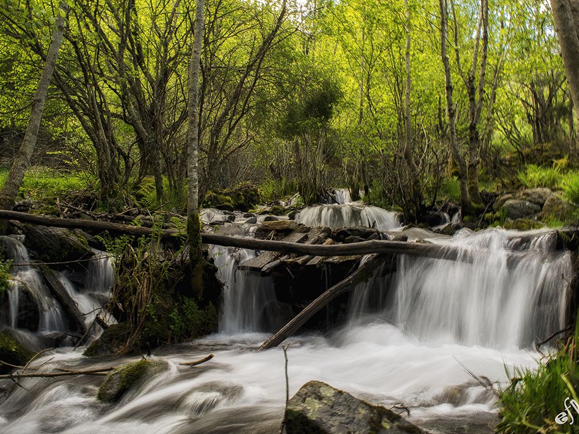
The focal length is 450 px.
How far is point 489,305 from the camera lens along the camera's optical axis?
262 inches

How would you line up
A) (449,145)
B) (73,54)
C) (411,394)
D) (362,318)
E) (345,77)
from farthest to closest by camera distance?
(345,77) > (449,145) > (73,54) > (362,318) > (411,394)

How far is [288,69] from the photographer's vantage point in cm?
1178

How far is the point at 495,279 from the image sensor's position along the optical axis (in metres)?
6.80

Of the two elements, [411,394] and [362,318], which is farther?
[362,318]

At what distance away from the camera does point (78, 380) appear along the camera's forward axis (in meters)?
5.58

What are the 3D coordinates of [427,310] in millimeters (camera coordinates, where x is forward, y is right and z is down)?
(7272, 2229, 1519)

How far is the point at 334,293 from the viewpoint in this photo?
6.73 metres

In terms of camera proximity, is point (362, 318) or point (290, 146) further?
point (290, 146)

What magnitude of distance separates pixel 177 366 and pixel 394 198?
379 inches

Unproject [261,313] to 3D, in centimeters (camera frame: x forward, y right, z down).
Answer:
(835, -52, 178)

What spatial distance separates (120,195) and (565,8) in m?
9.67

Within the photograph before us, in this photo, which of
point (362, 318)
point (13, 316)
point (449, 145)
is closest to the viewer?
point (13, 316)

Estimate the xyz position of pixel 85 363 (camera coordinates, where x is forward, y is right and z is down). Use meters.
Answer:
(6.16, -2.77, 1.99)

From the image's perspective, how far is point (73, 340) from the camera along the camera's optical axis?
698cm

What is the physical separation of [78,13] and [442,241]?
33.1ft

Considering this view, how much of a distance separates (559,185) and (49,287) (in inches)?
463

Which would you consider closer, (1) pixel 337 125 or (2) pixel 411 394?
(2) pixel 411 394

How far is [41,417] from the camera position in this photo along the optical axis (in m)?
4.86

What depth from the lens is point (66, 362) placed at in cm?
621

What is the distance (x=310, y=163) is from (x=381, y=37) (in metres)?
5.32

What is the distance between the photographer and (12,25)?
9.94m

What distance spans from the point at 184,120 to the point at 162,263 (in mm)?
6134
